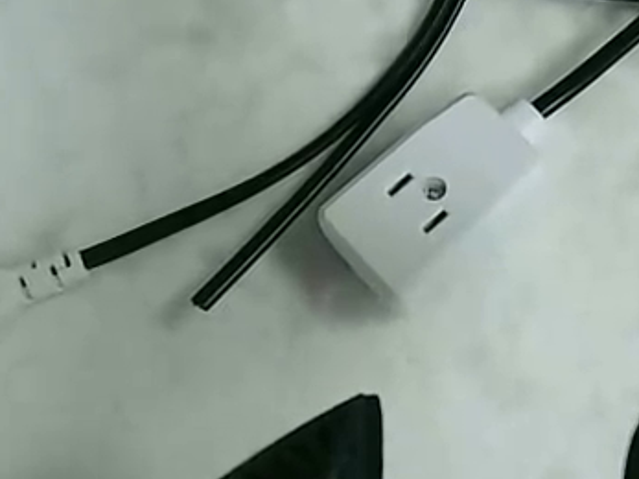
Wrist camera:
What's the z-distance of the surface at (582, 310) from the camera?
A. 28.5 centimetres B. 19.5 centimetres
B. 19.5 centimetres
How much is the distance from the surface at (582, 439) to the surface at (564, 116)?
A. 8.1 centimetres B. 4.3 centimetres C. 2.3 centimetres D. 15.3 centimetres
A. 8.1 centimetres
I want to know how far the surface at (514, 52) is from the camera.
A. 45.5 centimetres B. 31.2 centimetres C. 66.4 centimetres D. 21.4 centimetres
D. 21.4 centimetres
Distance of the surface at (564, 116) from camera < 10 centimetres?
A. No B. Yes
A. No
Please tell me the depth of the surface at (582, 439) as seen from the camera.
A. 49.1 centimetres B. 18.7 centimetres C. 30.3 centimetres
B. 18.7 centimetres
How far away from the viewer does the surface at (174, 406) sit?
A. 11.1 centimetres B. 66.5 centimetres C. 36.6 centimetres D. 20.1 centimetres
D. 20.1 centimetres
